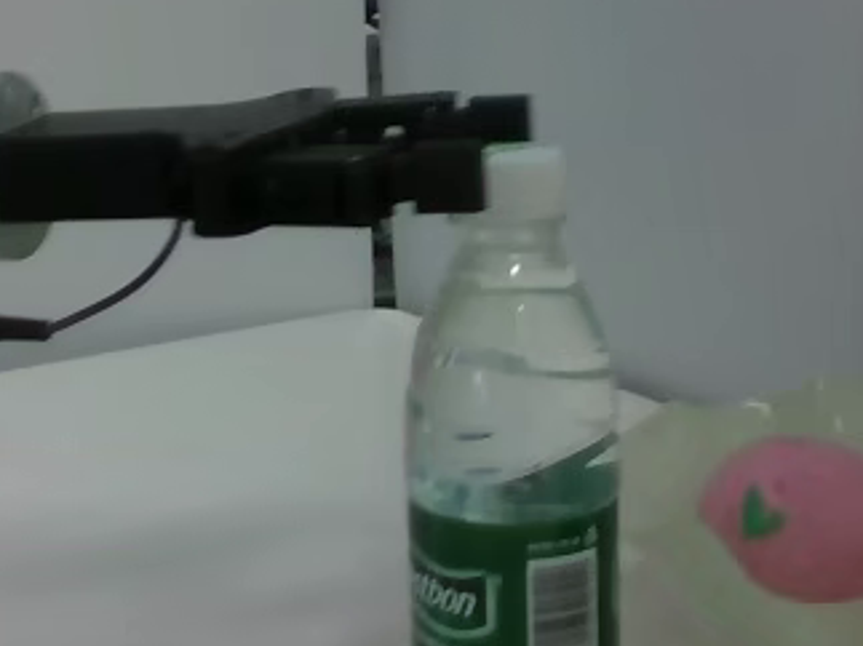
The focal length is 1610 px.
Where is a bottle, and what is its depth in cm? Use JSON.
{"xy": [514, 399], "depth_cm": 42.9}
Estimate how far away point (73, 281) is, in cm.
94.8
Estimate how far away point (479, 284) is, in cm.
43.4
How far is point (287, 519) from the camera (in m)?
0.67
